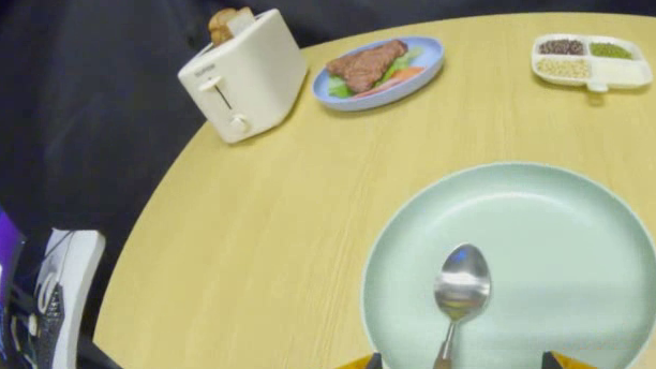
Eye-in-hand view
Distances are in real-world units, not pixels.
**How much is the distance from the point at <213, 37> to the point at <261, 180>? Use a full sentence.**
The actual distance between the point at <213, 37> and the point at <261, 180> is close to 10.8 in.

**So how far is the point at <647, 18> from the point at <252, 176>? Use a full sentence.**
The point at <647, 18> and the point at <252, 176> sit about 30.7 in from each other.

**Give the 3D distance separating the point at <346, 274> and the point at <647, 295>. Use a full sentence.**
A string stretched from the point at <346, 274> to the point at <647, 295> would measure 8.9 in.

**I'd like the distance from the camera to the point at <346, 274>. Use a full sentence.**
The distance between the lens and the point at <346, 274> is 10.9 in.

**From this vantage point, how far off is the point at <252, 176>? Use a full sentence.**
In camera coordinates, the point at <252, 176> has a depth of 17.2 in.

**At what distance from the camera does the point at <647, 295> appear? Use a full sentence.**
The point at <647, 295> is at a depth of 5.1 in.

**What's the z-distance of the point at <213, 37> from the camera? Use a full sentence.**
Judging by eye, the point at <213, 37> is 18.3 in from the camera.

